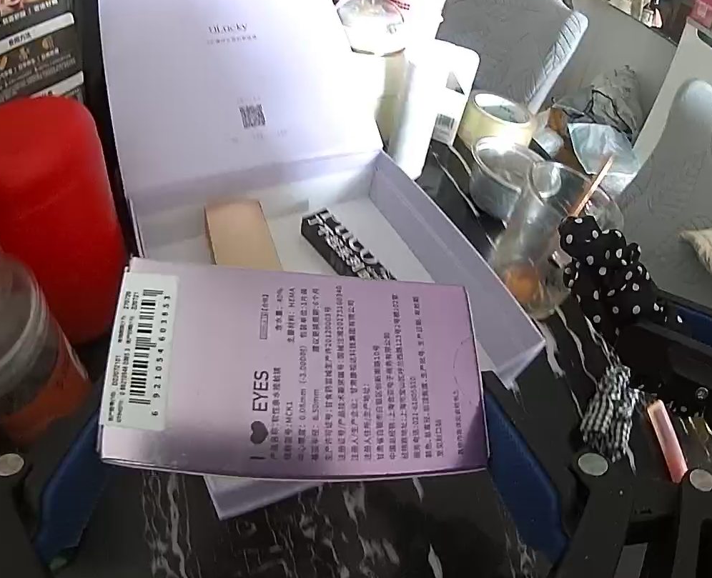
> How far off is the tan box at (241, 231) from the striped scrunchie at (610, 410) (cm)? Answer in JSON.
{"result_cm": 31.0}
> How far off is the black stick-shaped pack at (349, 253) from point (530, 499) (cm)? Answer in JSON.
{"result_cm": 27.2}
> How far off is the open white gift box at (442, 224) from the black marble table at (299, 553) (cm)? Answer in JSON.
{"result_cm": 25.2}
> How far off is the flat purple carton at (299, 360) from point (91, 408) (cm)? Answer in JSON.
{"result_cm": 4.9}
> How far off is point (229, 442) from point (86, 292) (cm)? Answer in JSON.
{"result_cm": 20.6}
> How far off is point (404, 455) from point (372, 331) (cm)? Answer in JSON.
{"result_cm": 3.1}
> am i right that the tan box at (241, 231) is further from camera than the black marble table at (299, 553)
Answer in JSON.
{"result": true}
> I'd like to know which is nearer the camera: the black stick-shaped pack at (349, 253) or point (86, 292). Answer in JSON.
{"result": "point (86, 292)"}
